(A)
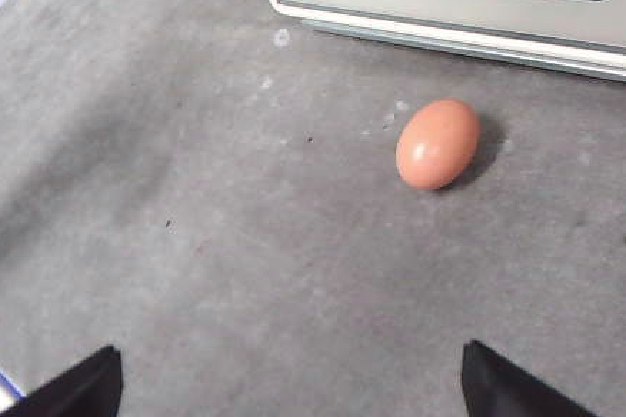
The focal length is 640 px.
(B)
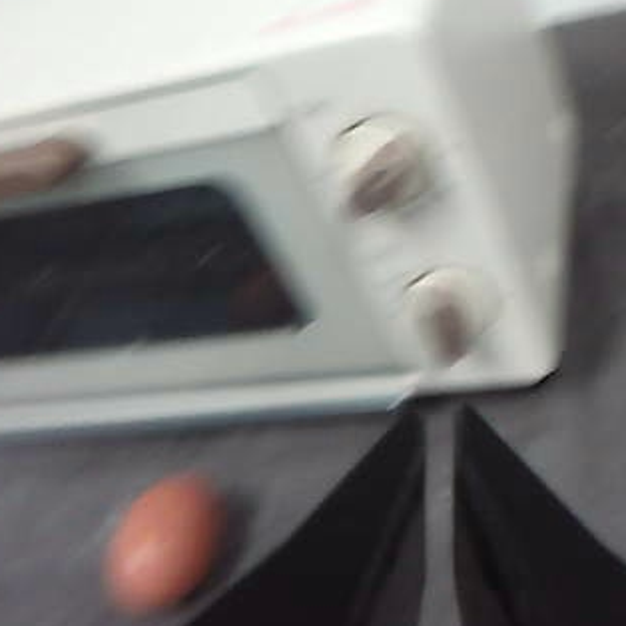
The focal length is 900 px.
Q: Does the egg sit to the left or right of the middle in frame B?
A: left
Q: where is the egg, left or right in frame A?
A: right
